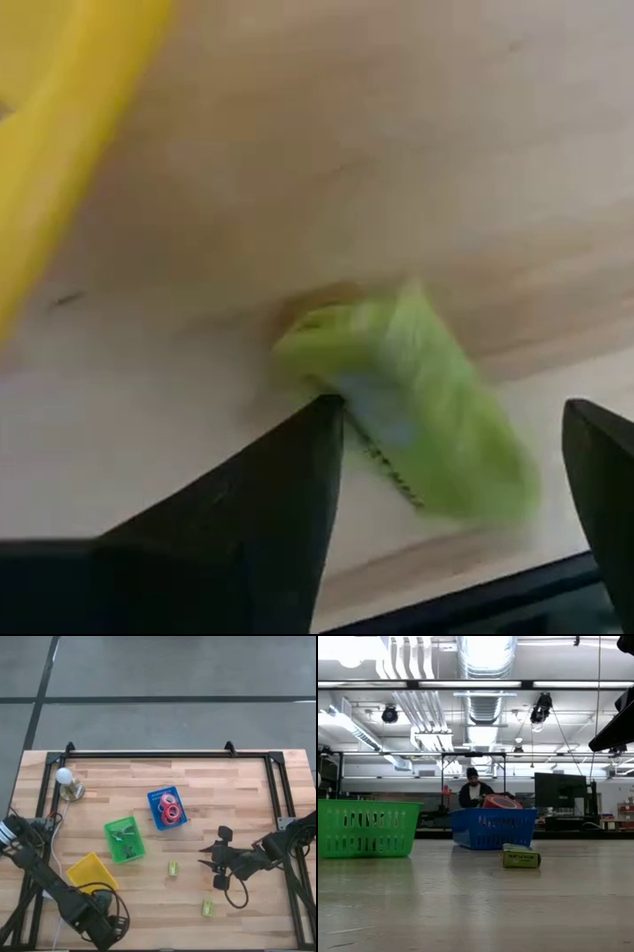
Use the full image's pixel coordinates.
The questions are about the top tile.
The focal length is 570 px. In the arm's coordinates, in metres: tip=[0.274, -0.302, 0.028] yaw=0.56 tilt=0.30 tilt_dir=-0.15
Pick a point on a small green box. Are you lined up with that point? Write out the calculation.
Small green box: at (405, 423)
Spot straight below the gripper: (454, 420)
Gap right in the image ≈ -0.009 m
Gap up in the image ≈ -0.001 m
Image right, in the arm's axes = (cos(yaw), sin(yaw)) = (cos(0.56), sin(0.56)) = (0.847, 0.531)
Image up, in the arm's axes = (-sin(yaw), cos(yaw)) = (-0.531, 0.847)
Move = gap right · image right + gap up · image up = -0.009 · (0.847, 0.531) + (-0.001) · (-0.531, 0.847) = (-0.007, -0.006) m
Goal = tip + move = (0.274, -0.302) + (-0.007, -0.006) = (0.267, -0.308) m
Length of the move = √((-0.007)² + (-0.006)²) = 0.009 m
Lined up (within 0.02 m)? 0.009 < 0.02, so yes
